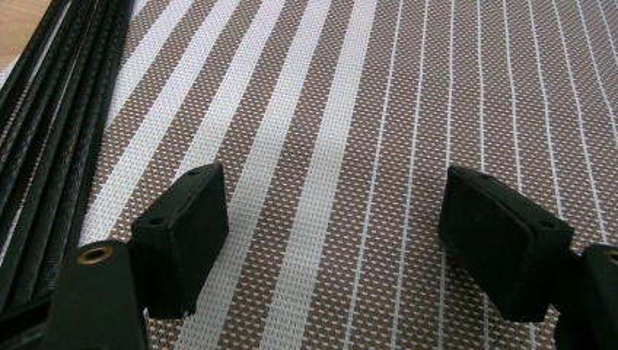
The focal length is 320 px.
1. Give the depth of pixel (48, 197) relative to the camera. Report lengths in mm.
106 millimetres
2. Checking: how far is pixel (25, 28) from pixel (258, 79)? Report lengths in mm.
118 millimetres
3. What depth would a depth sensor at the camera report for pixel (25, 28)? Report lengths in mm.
150 millimetres
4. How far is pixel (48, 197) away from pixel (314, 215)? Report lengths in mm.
90 millimetres
